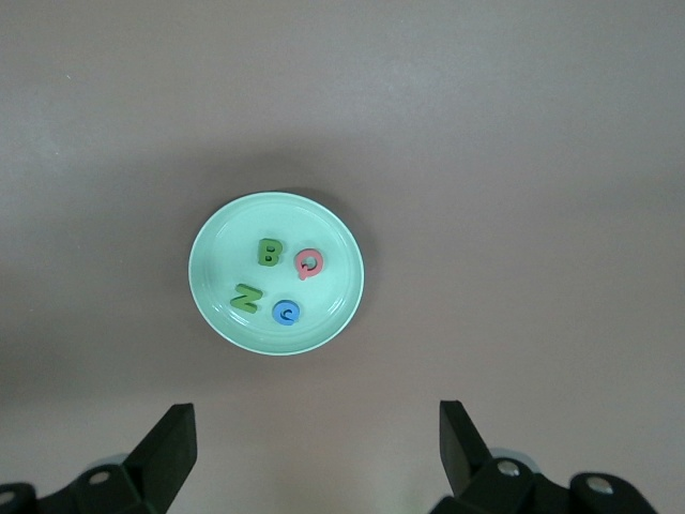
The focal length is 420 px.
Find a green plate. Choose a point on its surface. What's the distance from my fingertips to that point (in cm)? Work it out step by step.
Where the fingertips would meet: at (317, 409), depth ≈ 16.4 cm
Green plate: at (241, 277), depth ≈ 49.3 cm
Ahead = object depth − fingertip depth = 49.3 − 16.4 = 32.9 cm
Right of the fingertips ≈ -11.2 cm
Down from the fingertips ≈ -3.7 cm
Straight-line distance = √(ahead² + right² + down²) = √(32.9² + (-11.2)² + (-3.7)²) = 35.0 cm
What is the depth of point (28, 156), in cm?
44.5
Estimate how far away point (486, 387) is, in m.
0.557
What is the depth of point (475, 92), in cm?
44.0
